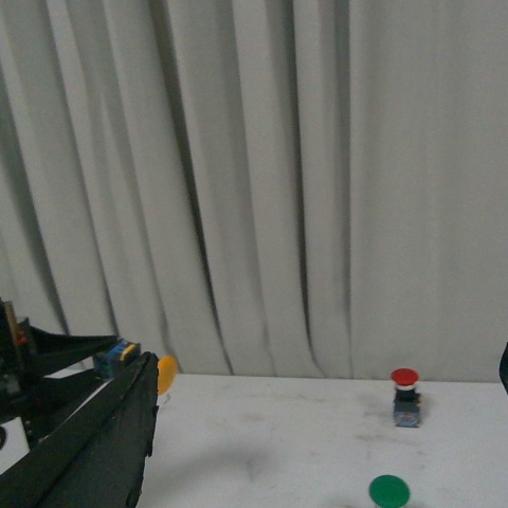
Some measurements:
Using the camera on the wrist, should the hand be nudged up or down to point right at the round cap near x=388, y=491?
down

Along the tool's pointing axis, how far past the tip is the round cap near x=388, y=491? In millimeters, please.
152 mm

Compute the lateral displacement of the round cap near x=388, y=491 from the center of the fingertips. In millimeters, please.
right by 92 mm

